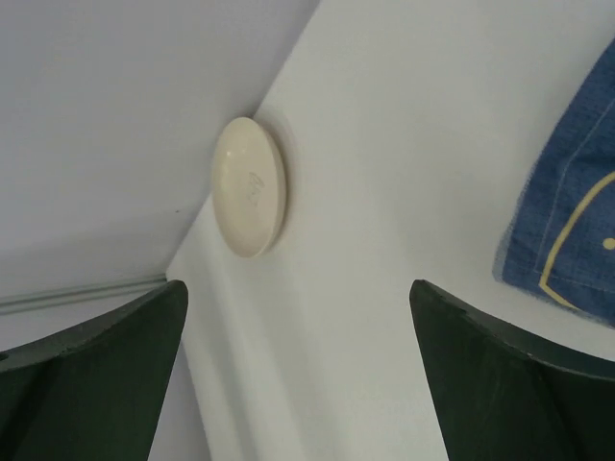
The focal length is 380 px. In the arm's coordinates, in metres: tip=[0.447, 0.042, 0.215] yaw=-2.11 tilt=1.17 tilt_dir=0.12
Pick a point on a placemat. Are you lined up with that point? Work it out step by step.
Placemat: pixel (572, 241)
Spot straight below the gripper: (514, 257)
Gap right in the image ≈ 0.030 m
Gap up in the image ≈ 0.012 m
Image right, in the arm's axes = (cos(yaw), sin(yaw)) = (cos(-2.11), sin(-2.11)) = (-0.513, -0.858)
Image up, in the arm's axes = (-sin(yaw), cos(yaw)) = (0.858, -0.513)
Move = gap right × image right + gap up × image up = 0.030 × (-0.513, -0.858) + 0.012 × (0.858, -0.513) = (-0.005, -0.032) m
Goal = tip + move = (0.447, 0.042) + (-0.005, -0.032) = (0.442, 0.010) m
Distance to move = √((-0.005)² + (-0.032)²) = 0.032 m
Lined up (within 0.02 m)? 0.032 ≥ 0.02, so no
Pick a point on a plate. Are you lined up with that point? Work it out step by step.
Plate: pixel (251, 187)
Spot straight below the gripper: (514, 257)
Gap right in the image ≈ -0.391 m
Gap up in the image ≈ 0.065 m
Image right, in the arm's axes = (cos(yaw), sin(yaw)) = (cos(-2.11), sin(-2.11)) = (-0.513, -0.858)
Image up, in the arm's axes = (-sin(yaw), cos(yaw)) = (0.858, -0.513)
Move = gap right × image right + gap up × image up = -0.391 × (-0.513, -0.858) + 0.065 × (0.858, -0.513) = (0.256, 0.302) m
Goal = tip + move = (0.447, 0.042) + (0.256, 0.302) = (0.703, 0.344) m
Distance to move = √(0.256² + 0.302²) = 0.396 m
Lined up (within 0.02 m)? 0.396 ≥ 0.02, so no
